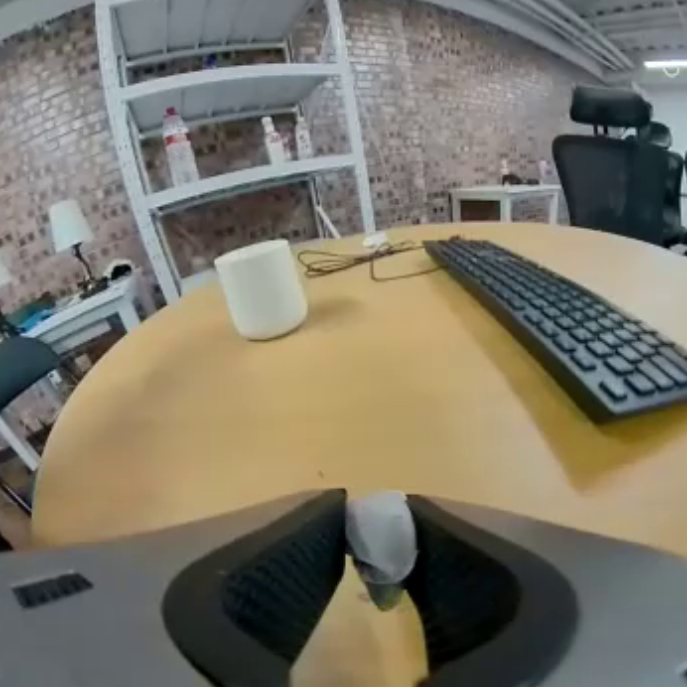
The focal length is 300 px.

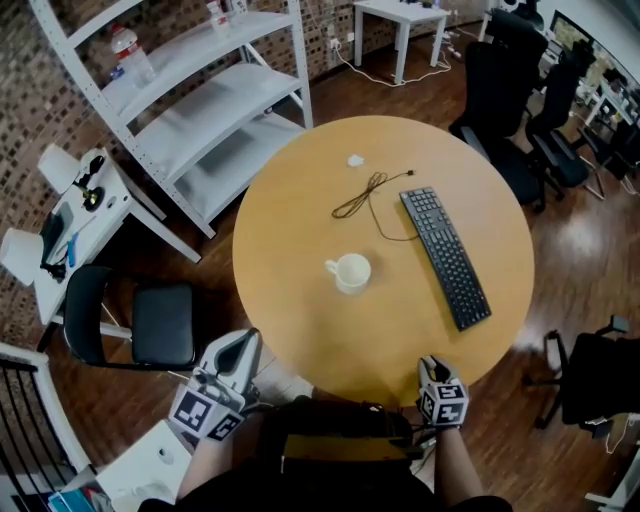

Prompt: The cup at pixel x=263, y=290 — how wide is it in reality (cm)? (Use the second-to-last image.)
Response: ~8.1 cm

